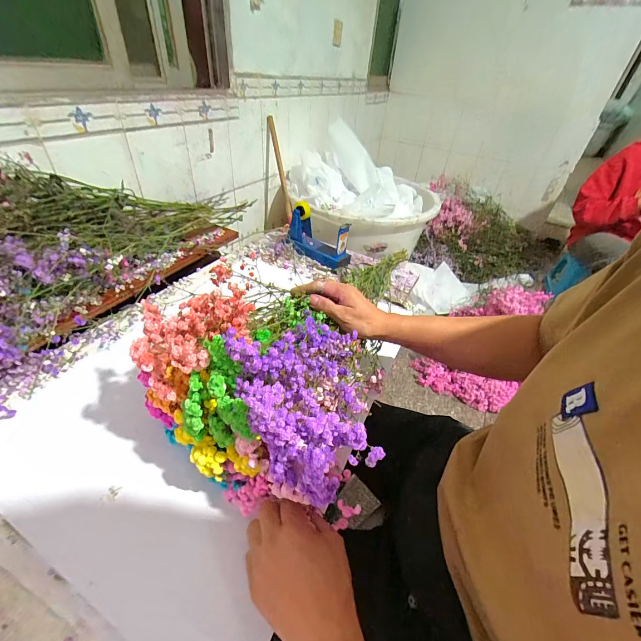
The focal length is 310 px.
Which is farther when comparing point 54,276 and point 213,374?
point 54,276

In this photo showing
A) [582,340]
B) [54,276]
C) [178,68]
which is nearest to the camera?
[582,340]

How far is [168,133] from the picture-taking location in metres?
1.001

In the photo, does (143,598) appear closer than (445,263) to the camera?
Yes

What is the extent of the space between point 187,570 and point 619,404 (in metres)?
0.411

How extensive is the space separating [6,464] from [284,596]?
0.391 metres

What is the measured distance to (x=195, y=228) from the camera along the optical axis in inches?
37.79

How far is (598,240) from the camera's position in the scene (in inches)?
67.21

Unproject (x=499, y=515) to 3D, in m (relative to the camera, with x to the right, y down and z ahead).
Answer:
(0.166, 0.181, 0.291)

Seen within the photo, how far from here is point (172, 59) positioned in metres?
1.015

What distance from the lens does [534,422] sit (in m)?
0.281

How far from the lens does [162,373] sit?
0.351m

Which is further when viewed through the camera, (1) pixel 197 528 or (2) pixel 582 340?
(1) pixel 197 528

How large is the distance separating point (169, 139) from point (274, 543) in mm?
1159

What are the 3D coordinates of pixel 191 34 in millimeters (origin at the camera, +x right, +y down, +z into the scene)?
(-434, -963, 1055)

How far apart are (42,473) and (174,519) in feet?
0.600

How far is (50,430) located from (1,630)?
21.1 cm

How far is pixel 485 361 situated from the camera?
444 millimetres

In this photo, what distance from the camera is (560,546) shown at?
21.1cm

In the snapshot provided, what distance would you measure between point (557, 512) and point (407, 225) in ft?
4.063

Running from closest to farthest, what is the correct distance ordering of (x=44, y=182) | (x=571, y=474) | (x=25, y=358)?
(x=571, y=474)
(x=25, y=358)
(x=44, y=182)

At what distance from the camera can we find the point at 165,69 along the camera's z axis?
3.292 feet

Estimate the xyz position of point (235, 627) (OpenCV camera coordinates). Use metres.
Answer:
(-0.081, 0.291, 0.298)
